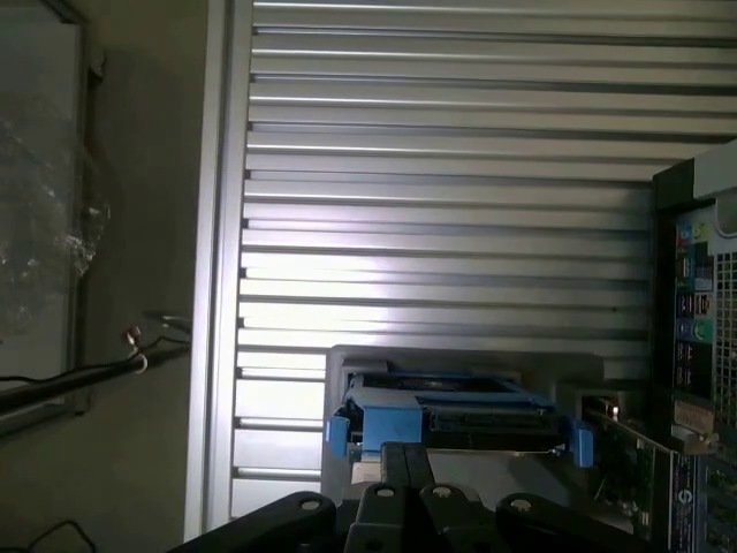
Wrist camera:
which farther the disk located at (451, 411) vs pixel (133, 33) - pixel (133, 33)
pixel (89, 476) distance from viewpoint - 1185 mm
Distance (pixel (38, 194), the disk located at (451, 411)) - 1194 mm
